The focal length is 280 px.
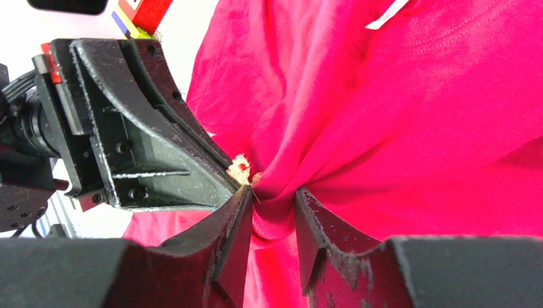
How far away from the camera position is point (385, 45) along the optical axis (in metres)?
0.185

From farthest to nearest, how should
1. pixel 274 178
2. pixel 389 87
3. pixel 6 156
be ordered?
pixel 6 156 → pixel 389 87 → pixel 274 178

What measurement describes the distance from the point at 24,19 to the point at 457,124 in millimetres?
635

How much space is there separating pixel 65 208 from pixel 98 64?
404 mm

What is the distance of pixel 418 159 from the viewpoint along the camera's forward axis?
16.6 cm

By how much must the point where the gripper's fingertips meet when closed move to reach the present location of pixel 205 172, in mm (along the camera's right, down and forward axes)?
(-37, -10, 3)

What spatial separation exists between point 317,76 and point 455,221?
0.113m

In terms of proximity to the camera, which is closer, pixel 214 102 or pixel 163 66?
pixel 163 66

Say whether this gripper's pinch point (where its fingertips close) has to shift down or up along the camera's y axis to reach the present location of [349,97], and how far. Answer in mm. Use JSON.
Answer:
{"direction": "up", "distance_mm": 56}

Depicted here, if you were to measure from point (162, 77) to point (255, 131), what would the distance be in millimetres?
88

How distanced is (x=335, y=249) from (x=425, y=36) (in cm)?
16.9

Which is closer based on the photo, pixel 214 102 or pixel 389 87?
pixel 389 87

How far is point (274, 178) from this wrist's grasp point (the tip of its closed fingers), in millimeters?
7

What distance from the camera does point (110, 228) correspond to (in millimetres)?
358

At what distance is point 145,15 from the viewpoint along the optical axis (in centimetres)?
35.4

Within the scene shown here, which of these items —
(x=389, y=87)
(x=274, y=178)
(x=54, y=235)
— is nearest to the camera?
(x=274, y=178)

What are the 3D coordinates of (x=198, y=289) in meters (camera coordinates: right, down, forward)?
(-0.015, 0.026, 0.055)

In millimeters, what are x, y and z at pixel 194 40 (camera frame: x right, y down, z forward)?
(-92, -136, 322)

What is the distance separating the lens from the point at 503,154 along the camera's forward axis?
14.8 cm

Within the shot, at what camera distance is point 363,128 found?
171 mm

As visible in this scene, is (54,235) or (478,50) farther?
(54,235)

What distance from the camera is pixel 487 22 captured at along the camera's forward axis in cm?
15.6

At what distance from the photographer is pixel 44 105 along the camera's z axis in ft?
0.502

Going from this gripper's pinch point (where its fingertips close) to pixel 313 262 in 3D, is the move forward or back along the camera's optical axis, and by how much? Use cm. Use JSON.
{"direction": "back", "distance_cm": 7.5}

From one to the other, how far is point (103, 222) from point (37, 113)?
23.6cm

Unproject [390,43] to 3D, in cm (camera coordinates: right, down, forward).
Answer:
(7.8, -7.6, 18.4)

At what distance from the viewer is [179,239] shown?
0.078m
